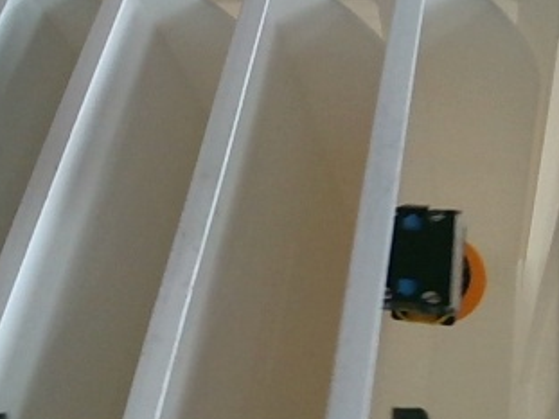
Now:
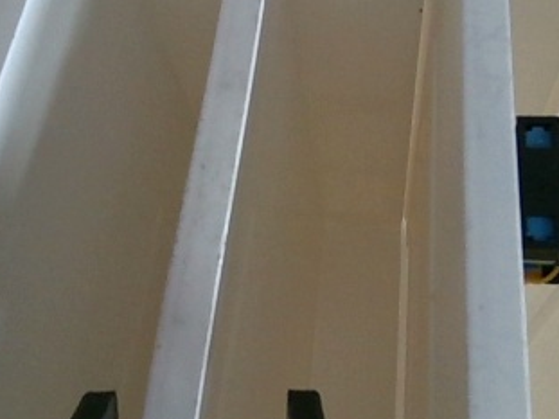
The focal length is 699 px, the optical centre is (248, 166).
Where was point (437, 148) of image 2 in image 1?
[354, 223]
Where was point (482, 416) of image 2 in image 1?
[333, 413]
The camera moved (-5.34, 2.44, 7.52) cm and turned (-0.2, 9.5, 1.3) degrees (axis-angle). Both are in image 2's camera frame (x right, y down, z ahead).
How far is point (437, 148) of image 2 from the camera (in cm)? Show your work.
Same point in image 1: (354, 223)
Lens distortion: small
Without the rotation = (354, 223) rotated by (0.2, -9.5, -1.3) degrees = (239, 219)
Shift in x = 239 - 437 = -198 px
Pixels from centre = 239 - 248 = -9 px
Depth = (focal length * move right - pixels from centre * move ahead) / shift = (699 * (-5.34) - (-9) * 7.52) / (-198) = (-3732.66 - (-67.68)) / (-198) = -3664.98 / (-198) = 18.5 cm
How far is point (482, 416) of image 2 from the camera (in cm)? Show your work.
Same point in image 1: (333, 413)
Lens distortion: small
Without the rotation = (333, 413) rotated by (0.2, -9.5, -1.3) degrees = (222, 408)
Shift in x = 222 - 482 = -260 px
Pixels from centre = 222 - 248 = -26 px
Depth = (focal length * move right - pixels from centre * move ahead) / shift = (699 * (-5.34) - (-26) * 7.52) / (-260) = (-3732.66 - (-195.52)) / (-260) = -3537.14 / (-260) = 13.6 cm
